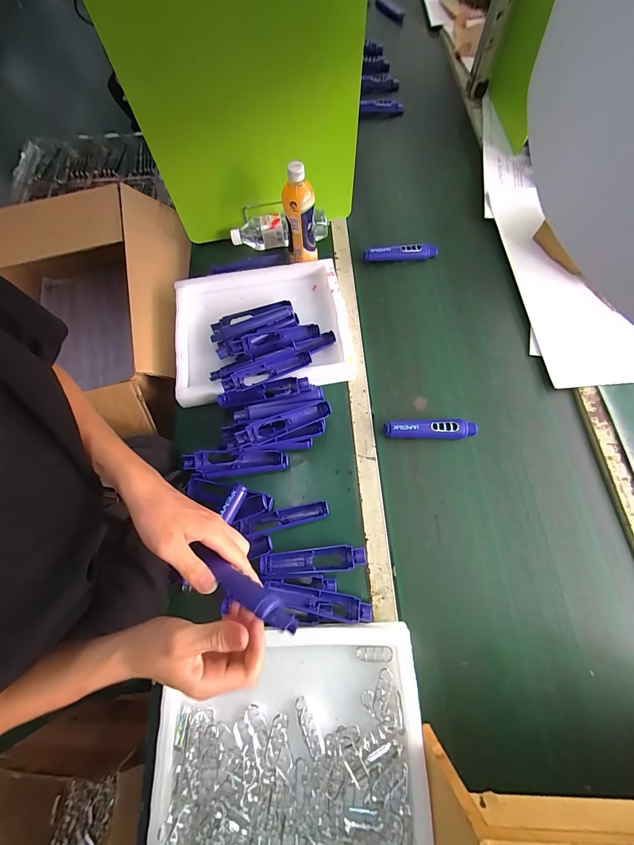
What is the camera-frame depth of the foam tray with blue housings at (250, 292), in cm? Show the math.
Edge pixels: (175, 348), (348, 319)
Physical size across the line of sight ≈ 37.2 cm
Size in pixels = √((348 - 175)² + (348 - 319)²) = 175 px
Focal length ≈ 330 px
Depth = focal length × physical size / size in pixels = 330 × 37.2 / 175 = 70.1 cm
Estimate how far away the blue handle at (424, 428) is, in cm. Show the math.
Edge pixels: (382, 429), (478, 429)
Physical size across the line of sight ≈ 18.0 cm
Size in pixels = 478 - 382 = 96 px
Depth = focal length × physical size / size in pixels = 330 × 18.0 / 96 = 61.9 cm
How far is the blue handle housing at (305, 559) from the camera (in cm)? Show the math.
Edge pixels: (257, 569), (366, 557)
Physical size across the line of sight ≈ 18.4 cm
Size in pixels = √((366 - 257)² + (569 - 557)²) = 110 px
Depth = focal length × physical size / size in pixels = 330 × 18.4 / 110 = 55.2 cm
